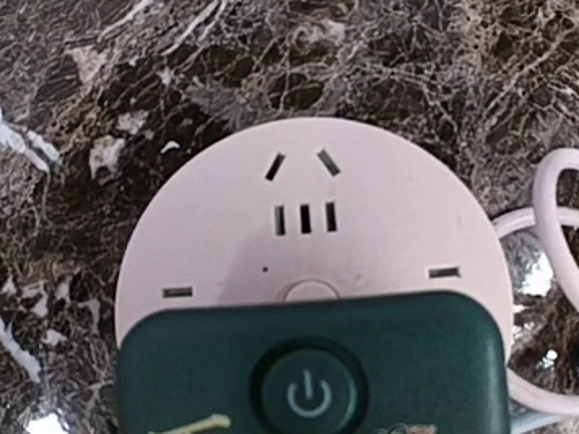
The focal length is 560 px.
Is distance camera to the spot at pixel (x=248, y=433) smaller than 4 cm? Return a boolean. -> False
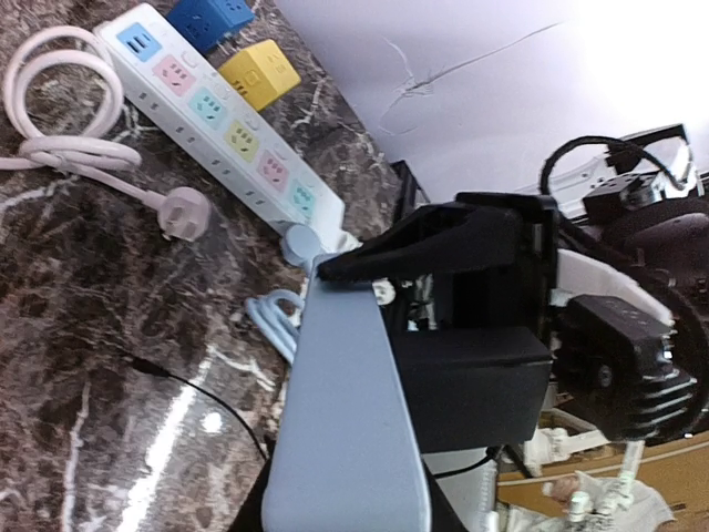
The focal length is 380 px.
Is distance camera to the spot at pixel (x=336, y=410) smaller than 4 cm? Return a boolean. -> False
